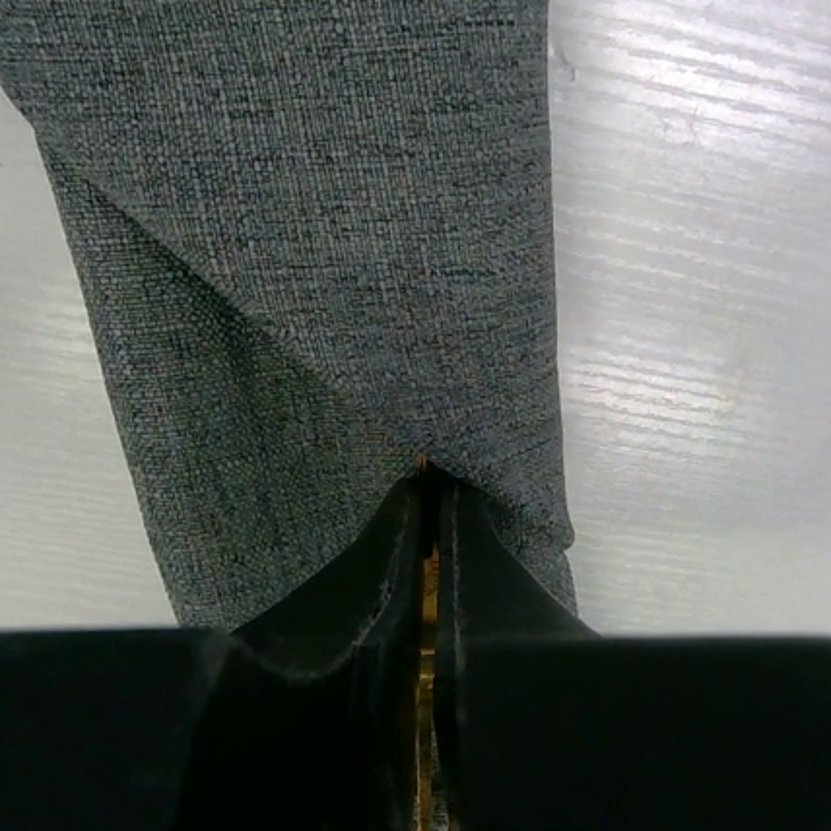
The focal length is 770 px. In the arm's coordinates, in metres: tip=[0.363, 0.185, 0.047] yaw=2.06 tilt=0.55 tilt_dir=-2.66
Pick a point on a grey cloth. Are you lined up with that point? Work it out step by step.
Grey cloth: at (290, 119)
Spot straight below the gripper: (439, 457)
Offset right in the image ≈ -0.025 m
Offset up in the image ≈ 0.069 m
Image right, in the arm's axes = (cos(yaw), sin(yaw)) = (cos(2.06), sin(2.06)) = (-0.470, 0.883)
Image up, in the arm's axes = (-sin(yaw), cos(yaw)) = (-0.883, -0.470)
Move = offset right × image right + offset up × image up = -0.025 × (-0.470, 0.883) + 0.069 × (-0.883, -0.470) = (-0.049, -0.055) m
New position = tip + move = (0.363, 0.185) + (-0.049, -0.055) = (0.314, 0.130) m
Length of the move = √((-0.049)² + (-0.055)²) = 0.074 m
Lined up (within 0.02 m)? 0.074 ≥ 0.02, so no
